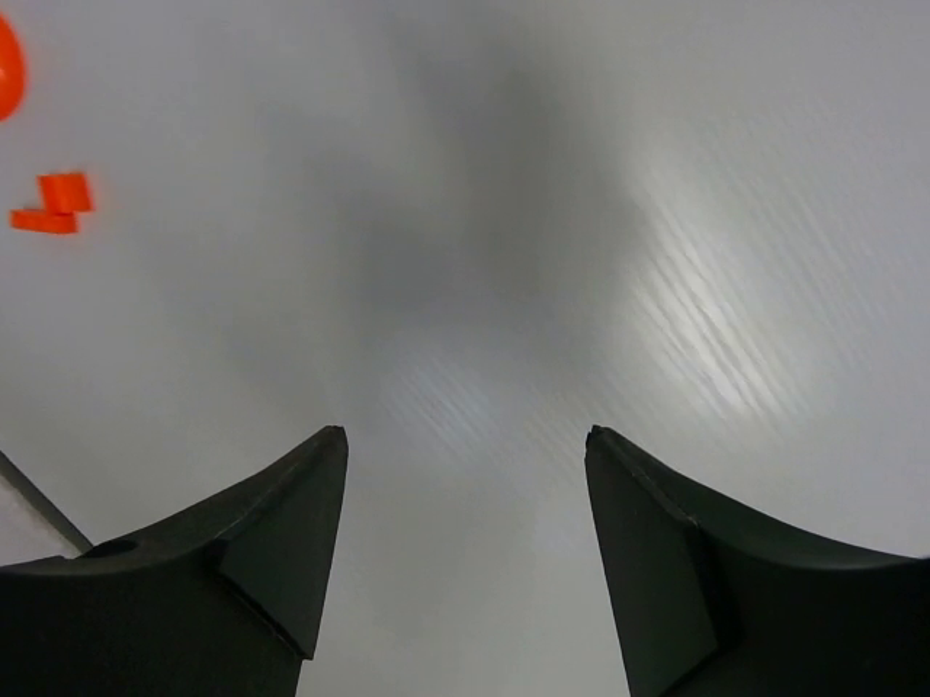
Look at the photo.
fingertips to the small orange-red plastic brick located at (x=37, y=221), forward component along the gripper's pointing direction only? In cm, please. 12.0 cm.
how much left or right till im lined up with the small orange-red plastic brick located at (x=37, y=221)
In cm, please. Left 18.1 cm.
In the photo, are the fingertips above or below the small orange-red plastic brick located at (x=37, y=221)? Below.
